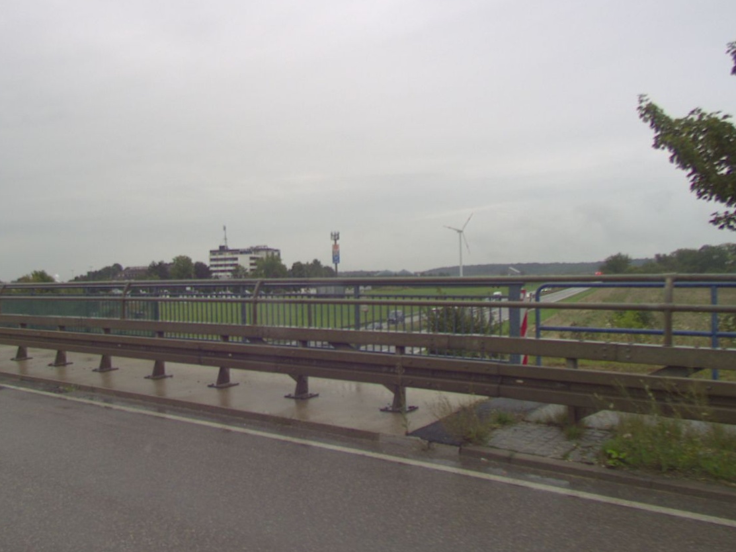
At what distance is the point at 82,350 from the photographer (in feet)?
32.1

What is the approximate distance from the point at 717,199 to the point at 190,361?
11148mm

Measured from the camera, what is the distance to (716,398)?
508 cm

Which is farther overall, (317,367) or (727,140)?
(727,140)

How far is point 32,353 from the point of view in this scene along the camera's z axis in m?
12.2

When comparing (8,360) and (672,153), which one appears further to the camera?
(672,153)

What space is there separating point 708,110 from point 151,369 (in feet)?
33.8

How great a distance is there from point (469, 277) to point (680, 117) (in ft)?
27.9

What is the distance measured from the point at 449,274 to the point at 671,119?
28.7 feet

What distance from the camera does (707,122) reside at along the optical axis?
40.4 ft

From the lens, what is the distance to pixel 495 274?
6.77m

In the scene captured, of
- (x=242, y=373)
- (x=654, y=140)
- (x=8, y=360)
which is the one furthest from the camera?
(x=654, y=140)

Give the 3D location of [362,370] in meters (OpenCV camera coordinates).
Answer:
(-0.08, 0.96, 6.93)

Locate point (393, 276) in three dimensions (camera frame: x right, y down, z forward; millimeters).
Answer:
(245, 11, 7321)

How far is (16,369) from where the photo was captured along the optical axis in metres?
10.1

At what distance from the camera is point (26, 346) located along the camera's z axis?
35.0 ft

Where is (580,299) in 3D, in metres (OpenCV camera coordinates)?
(1.83, 0.20, 6.18)

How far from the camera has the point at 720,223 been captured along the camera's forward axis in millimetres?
13361

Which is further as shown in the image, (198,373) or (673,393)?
(198,373)

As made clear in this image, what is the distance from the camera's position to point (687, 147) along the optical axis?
1218cm

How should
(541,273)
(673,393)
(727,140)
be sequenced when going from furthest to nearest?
1. (727,140)
2. (541,273)
3. (673,393)

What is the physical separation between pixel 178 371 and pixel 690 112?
420 inches

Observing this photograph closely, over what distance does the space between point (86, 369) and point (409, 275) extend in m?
5.87
